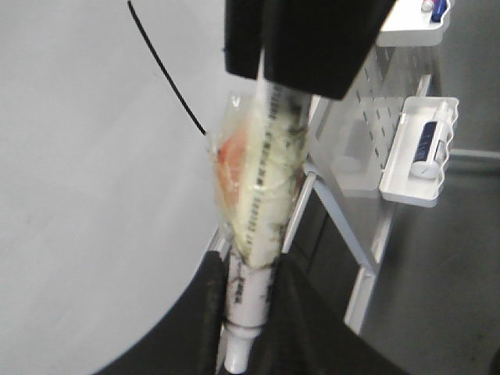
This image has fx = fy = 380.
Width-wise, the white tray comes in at 85 mm.
